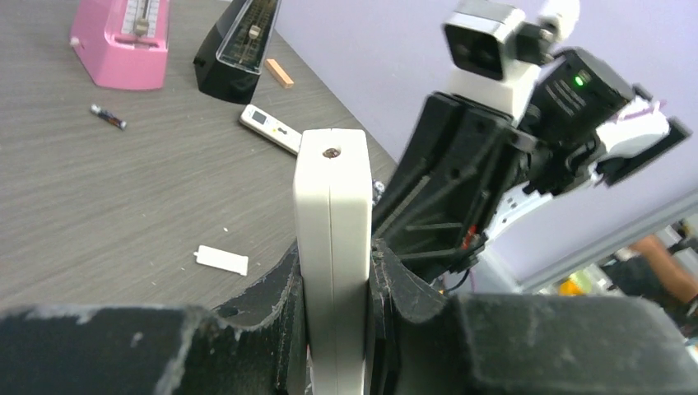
Next, the distance between the surface at <349, 95> and the surface at <617, 208>.
a: 65.2 centimeters
b: 270.9 centimeters
c: 132.9 centimeters
a
Next, the distance between the surface at <514, 359> and the surface at <278, 239>.
a: 49.1 centimeters
b: 97.7 centimeters
c: 12.4 centimeters
d: 24.7 centimeters
a
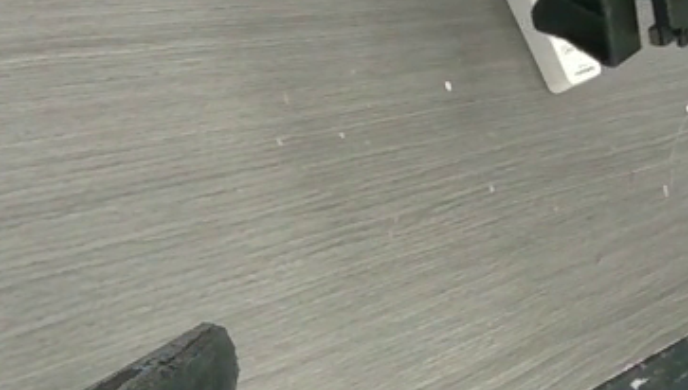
Next, the distance between the surface at <531, 108> and the surface at <567, 309>.
a: 20.6 centimeters
b: 12.5 centimeters
b
Next, the distance between the surface at <95, 320> and the surface at <54, 61>.
a: 10.6 centimeters
b: 6.5 centimeters
a
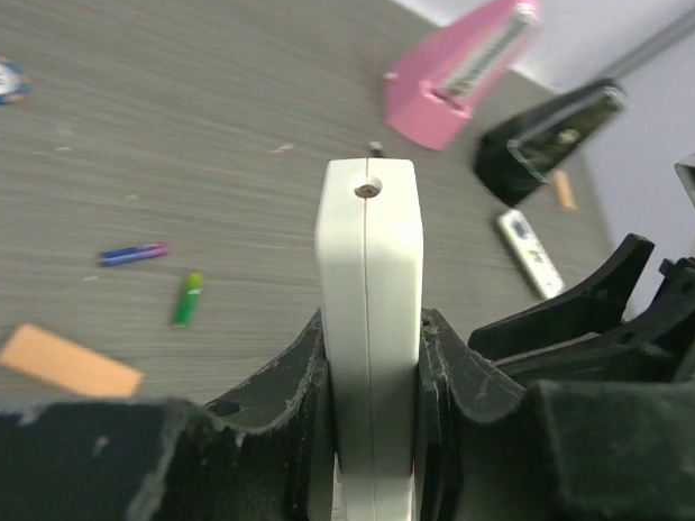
Next, the distance between the surface at <304, 174> and the surface at <460, 418>.
a: 16.3 centimeters
b: 44.7 centimeters
c: 27.0 centimeters
b
Next, the distance between the surface at <374, 263> and the surface at <671, 171>.
a: 372.3 centimeters
b: 736.8 centimeters
c: 188.1 centimeters
d: 95.0 centimeters
d
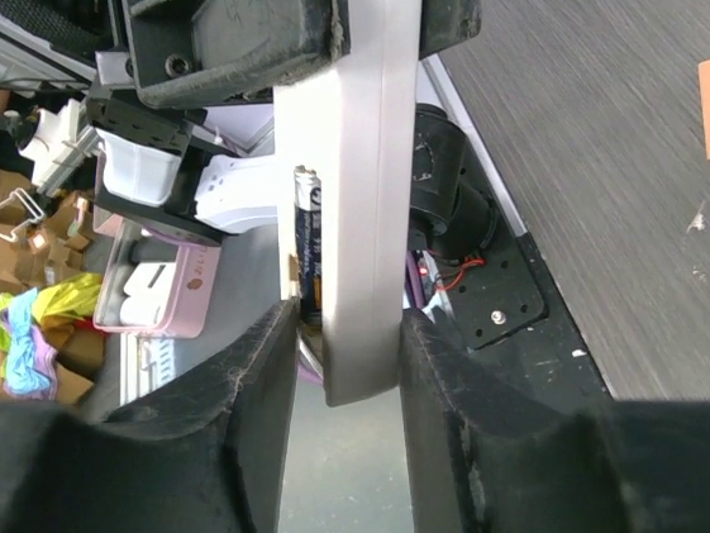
Next, the distance between the surface at <371, 457> and the surface at <74, 343>.
a: 153.5 centimeters
b: 236.3 centimeters
c: 363.7 centimeters
b
Next, the distance between the surface at <286, 356> and the surface at <132, 427>.
a: 14.7 centimeters
b: 10.1 centimeters
c: 6.9 centimeters
c
